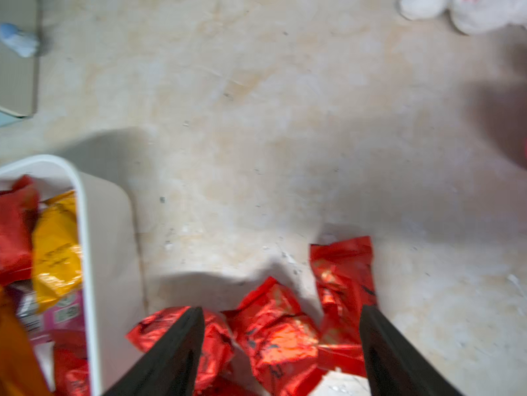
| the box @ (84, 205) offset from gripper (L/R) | left by 0.141 meters |
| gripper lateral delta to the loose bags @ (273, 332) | right by 0.003 meters |
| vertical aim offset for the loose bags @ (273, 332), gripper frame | down by 0.079 meters |
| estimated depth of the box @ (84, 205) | 0.167 meters |
